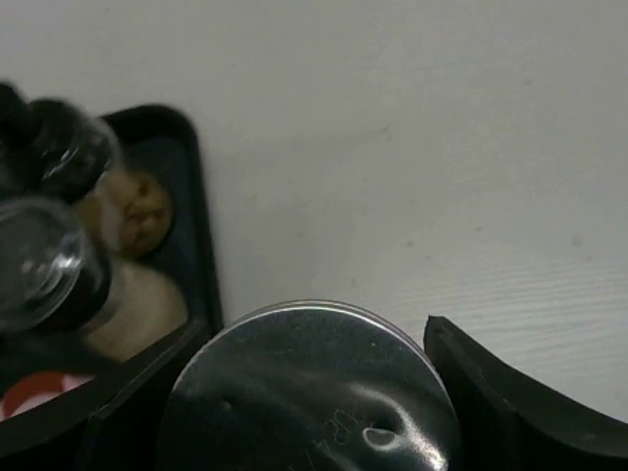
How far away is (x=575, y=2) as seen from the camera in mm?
407

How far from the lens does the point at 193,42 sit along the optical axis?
450mm

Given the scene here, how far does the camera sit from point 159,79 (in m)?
0.44

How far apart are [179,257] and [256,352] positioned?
29.6cm

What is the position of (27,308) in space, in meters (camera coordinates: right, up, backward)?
(-0.123, -0.031, -0.239)

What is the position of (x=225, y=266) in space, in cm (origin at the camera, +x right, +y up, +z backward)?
(-5.9, -2.1, -37.5)

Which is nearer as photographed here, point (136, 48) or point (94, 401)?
point (94, 401)

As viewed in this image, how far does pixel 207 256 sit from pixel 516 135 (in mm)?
225

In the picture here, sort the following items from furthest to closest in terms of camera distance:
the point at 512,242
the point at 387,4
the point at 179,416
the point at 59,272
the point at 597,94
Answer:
the point at 387,4, the point at 597,94, the point at 512,242, the point at 59,272, the point at 179,416

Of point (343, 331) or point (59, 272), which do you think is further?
point (59, 272)

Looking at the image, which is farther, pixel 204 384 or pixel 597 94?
pixel 597 94

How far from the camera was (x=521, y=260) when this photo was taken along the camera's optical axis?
34.4 centimetres

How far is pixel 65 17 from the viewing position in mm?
482

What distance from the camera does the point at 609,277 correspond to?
331 millimetres

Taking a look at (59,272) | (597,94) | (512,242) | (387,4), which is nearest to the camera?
(59,272)

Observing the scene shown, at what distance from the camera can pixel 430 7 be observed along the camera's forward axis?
42.6 centimetres

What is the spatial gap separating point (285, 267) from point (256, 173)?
75 millimetres

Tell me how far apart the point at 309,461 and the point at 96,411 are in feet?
0.11

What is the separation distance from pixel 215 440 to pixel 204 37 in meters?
0.41

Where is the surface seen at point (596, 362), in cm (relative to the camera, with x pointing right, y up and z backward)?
(16.6, -7.4, -31.4)

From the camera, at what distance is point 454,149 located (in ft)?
1.24

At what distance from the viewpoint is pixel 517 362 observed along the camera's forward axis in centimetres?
32.2

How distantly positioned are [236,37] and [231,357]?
393 millimetres
